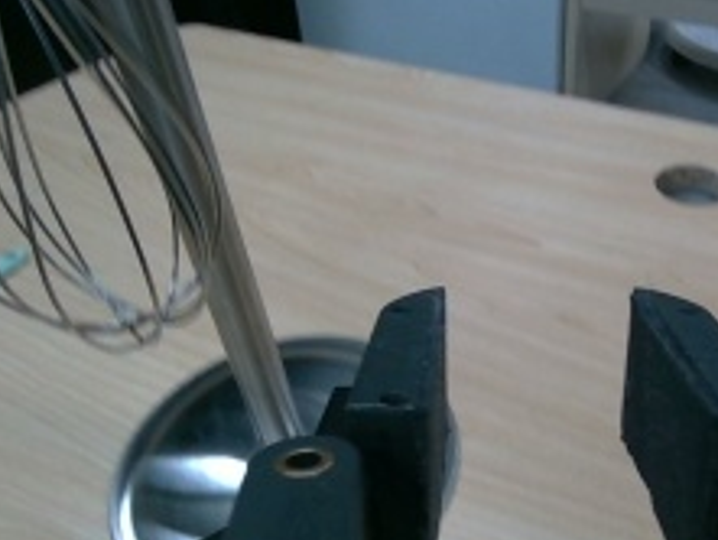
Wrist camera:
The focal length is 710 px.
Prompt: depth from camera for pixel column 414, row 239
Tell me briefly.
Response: I'd estimate 427 mm.

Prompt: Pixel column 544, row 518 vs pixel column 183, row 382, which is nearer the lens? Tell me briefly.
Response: Closer: pixel column 544, row 518

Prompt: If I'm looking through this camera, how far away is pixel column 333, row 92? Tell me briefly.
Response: Pixel column 333, row 92 sits about 604 mm away.

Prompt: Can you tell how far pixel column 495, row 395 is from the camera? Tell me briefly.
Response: Roughly 321 mm.

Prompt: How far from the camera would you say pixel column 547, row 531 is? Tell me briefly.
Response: Around 263 mm.

